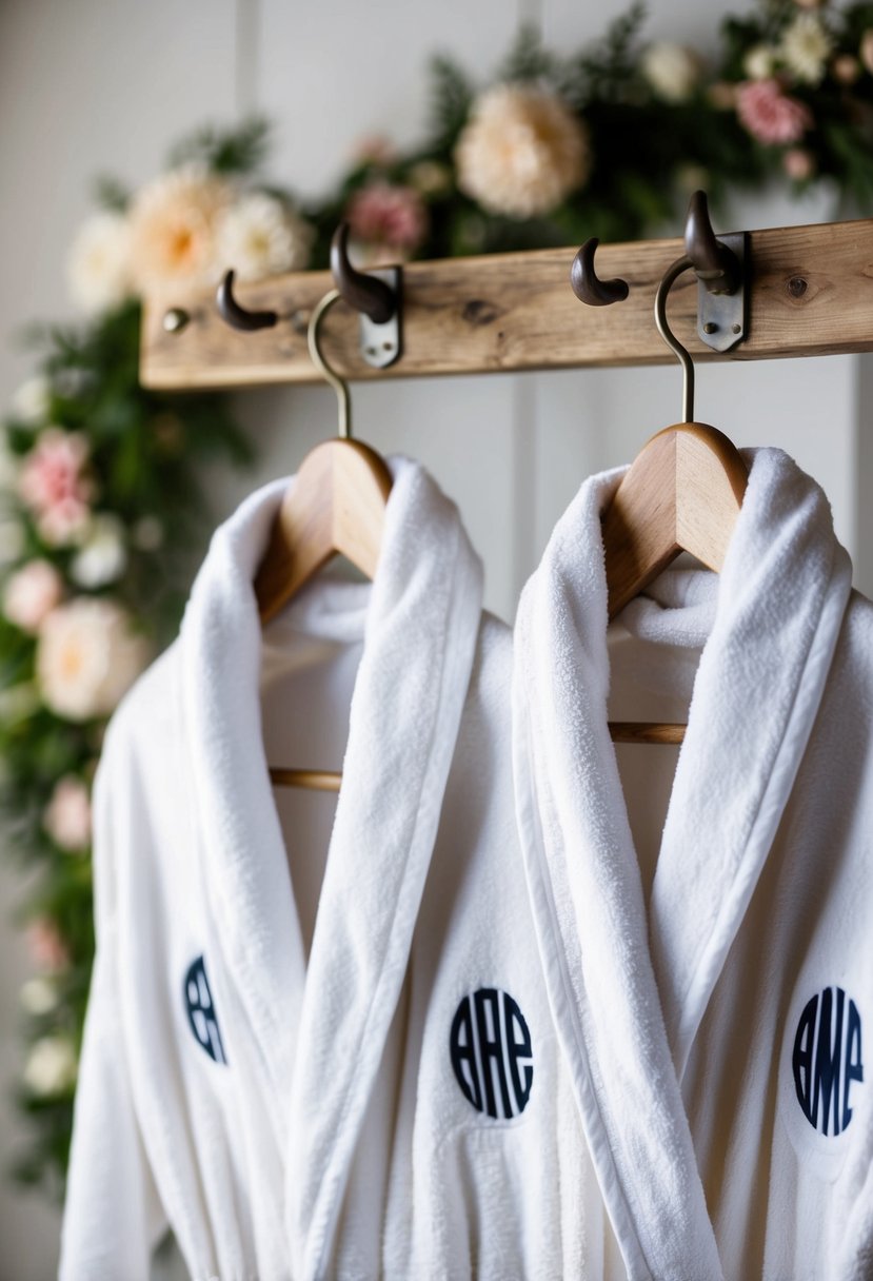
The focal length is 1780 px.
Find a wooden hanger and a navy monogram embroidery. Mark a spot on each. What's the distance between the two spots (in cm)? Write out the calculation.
Wooden hanger: pixel (324, 524), depth ≈ 90.7 cm
Navy monogram embroidery: pixel (492, 1053), depth ≈ 84.3 cm
Gap in the image plane ≈ 26.8 cm
Depth gap = 90.7 − 84.3 = 6.4 cm
Total distance = √(gap in the image plane² + depth gap²) = √(26.8² + 6.4²) = 27.6 cm
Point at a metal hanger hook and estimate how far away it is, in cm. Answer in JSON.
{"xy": [672, 337], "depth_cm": 80.9}
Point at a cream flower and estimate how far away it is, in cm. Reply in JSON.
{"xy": [521, 152], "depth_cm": 118.5}
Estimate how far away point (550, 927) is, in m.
0.80
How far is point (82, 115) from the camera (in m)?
1.50
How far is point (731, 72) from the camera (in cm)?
118.2
